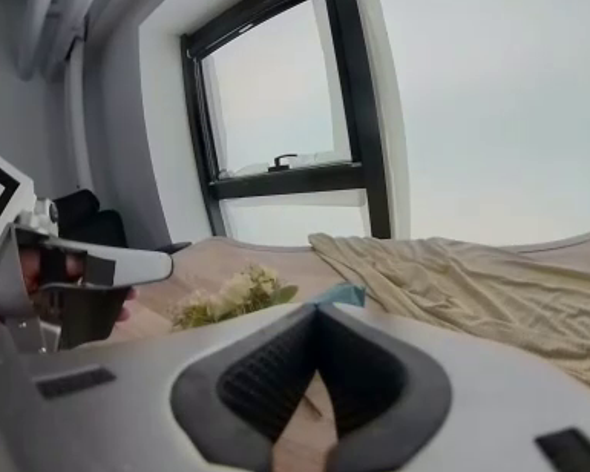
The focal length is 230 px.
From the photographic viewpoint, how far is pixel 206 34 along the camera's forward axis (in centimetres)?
87.8

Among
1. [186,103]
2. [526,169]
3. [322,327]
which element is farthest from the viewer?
[186,103]

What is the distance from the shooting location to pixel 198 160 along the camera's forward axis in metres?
1.150

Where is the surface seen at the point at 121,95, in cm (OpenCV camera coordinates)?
(-96.6, -70.6, 95.3)

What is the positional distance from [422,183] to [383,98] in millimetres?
341

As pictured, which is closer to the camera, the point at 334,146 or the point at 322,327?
the point at 322,327

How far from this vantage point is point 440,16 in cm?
47.7

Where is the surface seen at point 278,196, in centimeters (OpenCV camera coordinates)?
(-8.1, -18.3, 108.2)

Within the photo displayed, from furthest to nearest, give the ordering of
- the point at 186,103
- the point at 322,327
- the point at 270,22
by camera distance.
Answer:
the point at 186,103, the point at 270,22, the point at 322,327

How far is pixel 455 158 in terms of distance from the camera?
66.9 cm

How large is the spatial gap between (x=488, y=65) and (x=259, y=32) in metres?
0.962

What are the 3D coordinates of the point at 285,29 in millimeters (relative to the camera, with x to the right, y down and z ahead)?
(-56, -870, 747)

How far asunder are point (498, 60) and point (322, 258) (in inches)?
34.14

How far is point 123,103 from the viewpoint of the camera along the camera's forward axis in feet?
3.152

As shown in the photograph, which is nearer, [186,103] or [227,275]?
[227,275]

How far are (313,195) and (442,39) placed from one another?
79.2 cm

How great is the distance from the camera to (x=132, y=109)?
3.031 feet

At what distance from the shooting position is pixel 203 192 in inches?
47.78

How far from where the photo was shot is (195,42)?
0.924 meters

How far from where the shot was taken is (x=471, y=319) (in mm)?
267

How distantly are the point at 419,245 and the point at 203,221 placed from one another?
1.076m

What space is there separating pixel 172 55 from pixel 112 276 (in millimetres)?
1354

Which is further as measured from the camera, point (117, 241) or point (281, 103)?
point (117, 241)
